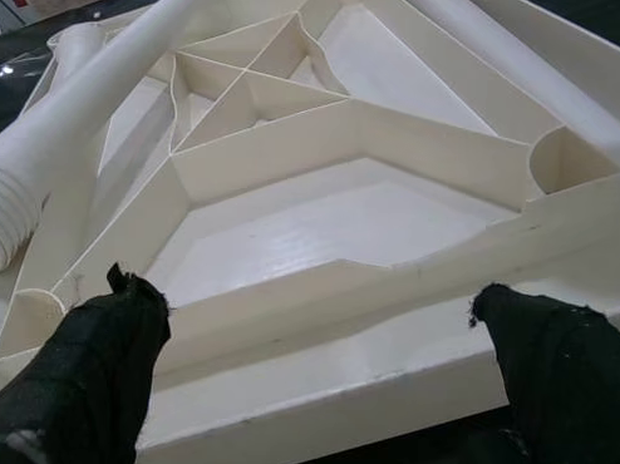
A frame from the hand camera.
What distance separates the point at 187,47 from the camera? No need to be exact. 40 cm
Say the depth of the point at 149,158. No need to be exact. 34 cm
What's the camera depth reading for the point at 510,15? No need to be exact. 31 cm
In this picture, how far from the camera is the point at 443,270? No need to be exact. 19 cm
